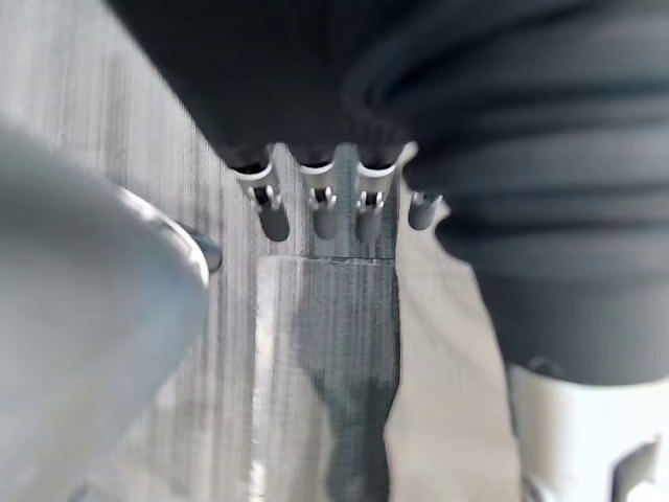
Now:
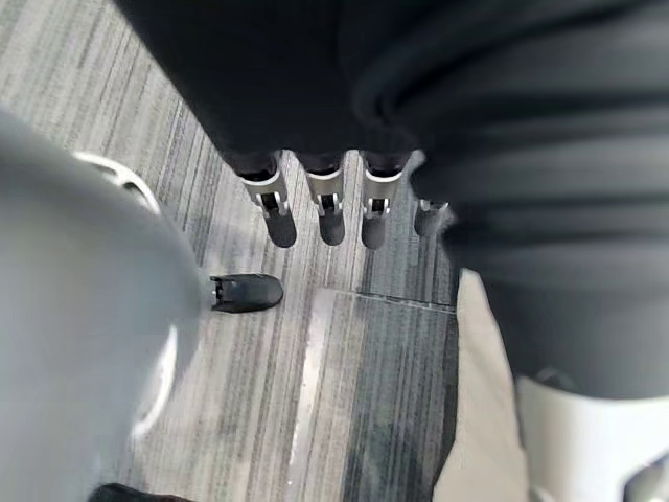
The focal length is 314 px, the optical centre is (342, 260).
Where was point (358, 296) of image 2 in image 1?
[303, 260]
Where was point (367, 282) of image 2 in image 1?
[311, 245]
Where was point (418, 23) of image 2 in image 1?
on the gripper
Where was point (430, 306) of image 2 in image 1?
[374, 262]
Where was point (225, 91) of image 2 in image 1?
on the gripper
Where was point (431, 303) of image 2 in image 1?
[375, 259]
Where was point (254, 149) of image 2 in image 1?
on the gripper
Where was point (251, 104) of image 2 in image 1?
on the gripper
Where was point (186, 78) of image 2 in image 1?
on the gripper
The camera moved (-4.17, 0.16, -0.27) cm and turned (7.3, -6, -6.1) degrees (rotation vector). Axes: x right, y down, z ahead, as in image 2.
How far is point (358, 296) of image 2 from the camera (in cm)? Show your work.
Same point in image 1: (303, 260)
Lens distortion: small
Without the rotation = (303, 260) rotated by (-7.3, 6, 6.1) degrees = (334, 298)
Shift in x = 334 - 358 = -24 px
Pixels from centre = 334 - 342 = -8 px
Depth = (focal length * move right - pixels from centre * move ahead) / shift = (314 * (-4.17) - (-8) * (-0.27)) / (-24) = (-1309.38 - 2.16) / (-24) = -1311.54 / (-24) = 54.6 cm
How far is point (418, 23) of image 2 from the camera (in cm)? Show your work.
Same point in image 1: it moves with the camera, so can't triangulate
Estimated depth ~ 4.0 cm
